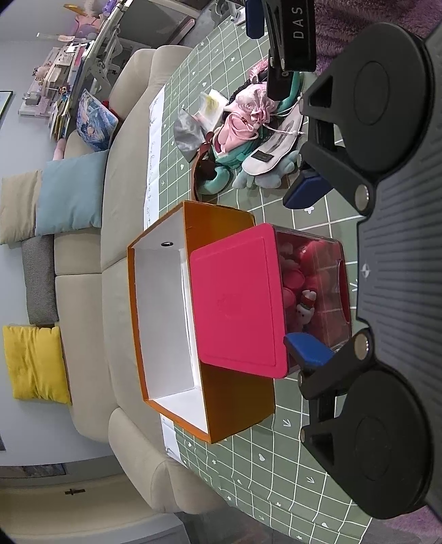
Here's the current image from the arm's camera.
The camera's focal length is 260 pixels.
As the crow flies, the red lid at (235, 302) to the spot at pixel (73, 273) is 47.7 inches.
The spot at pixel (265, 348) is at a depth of 7.2 inches.
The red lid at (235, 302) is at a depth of 8.2 inches.
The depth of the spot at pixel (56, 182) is 40.8 inches.
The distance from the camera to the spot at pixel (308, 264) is 8.4 inches.
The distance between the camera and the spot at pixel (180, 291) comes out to 18.8 inches.
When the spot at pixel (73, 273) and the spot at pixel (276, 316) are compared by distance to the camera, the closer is the spot at pixel (276, 316).
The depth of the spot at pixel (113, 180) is 37.1 inches.
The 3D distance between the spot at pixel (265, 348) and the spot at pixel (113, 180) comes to 39.8 inches.
